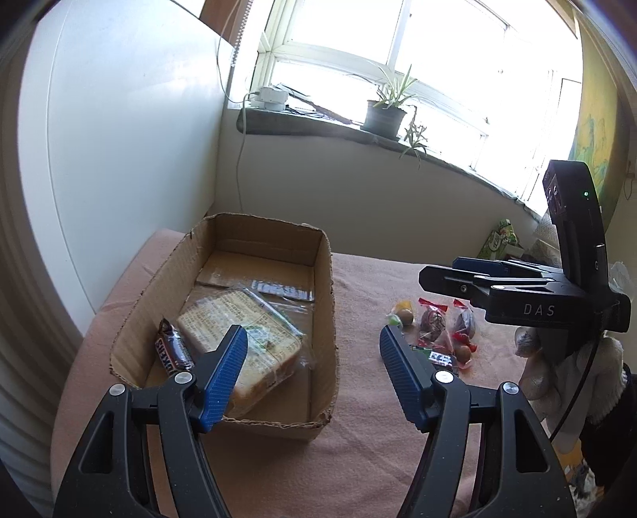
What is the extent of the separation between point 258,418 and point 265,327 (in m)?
0.08

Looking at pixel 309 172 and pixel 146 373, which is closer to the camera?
pixel 146 373

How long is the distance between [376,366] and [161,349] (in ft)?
0.72

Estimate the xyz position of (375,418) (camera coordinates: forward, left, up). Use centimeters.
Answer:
(19.5, -5.8, -14.6)

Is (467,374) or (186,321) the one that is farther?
(467,374)

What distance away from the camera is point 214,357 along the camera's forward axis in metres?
0.09

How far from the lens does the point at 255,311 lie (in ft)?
0.72

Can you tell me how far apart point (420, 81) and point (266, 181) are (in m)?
1.31

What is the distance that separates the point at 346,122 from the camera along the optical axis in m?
0.97

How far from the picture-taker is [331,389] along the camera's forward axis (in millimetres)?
159

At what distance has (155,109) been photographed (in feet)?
0.83

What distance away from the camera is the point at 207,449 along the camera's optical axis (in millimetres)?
139

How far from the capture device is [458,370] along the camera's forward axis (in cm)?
25.3

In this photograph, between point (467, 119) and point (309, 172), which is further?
point (467, 119)

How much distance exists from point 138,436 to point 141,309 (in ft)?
0.51

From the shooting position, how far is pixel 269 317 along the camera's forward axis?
21.7 cm

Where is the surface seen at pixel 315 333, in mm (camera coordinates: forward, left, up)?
(251, -2, -72)

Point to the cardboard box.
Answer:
[325, 279]
